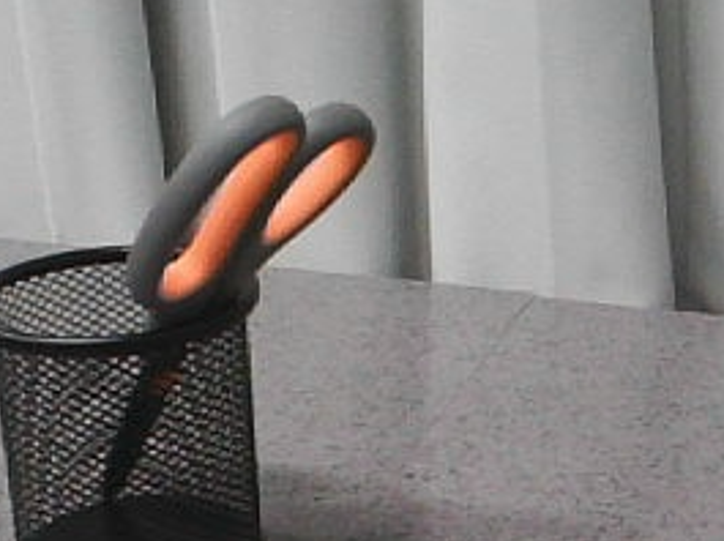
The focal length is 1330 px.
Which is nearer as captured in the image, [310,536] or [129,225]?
[310,536]

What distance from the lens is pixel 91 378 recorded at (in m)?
0.381

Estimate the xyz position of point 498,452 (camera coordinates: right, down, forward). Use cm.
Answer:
(5.3, 7.1, 51.7)

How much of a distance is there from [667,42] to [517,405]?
0.726 ft

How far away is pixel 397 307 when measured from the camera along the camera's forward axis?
26.51 inches

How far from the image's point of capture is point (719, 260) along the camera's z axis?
701 millimetres

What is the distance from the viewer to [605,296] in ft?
2.260

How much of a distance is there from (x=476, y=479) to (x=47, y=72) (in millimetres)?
385

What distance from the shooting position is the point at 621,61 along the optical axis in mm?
656

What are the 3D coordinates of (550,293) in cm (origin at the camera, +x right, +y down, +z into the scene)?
(9.8, 1.2, 69.4)

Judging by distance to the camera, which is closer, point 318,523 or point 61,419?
point 61,419

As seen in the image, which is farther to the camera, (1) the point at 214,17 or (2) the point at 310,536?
(1) the point at 214,17

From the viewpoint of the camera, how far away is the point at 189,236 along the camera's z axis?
1.188ft

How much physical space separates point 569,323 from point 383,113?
0.163 metres

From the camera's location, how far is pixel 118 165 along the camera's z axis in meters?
0.766

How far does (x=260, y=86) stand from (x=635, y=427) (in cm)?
29.5

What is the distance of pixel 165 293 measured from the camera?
370 mm

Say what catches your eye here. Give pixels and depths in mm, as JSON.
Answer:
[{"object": "bucket", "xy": [129, 446], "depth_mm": 393}]
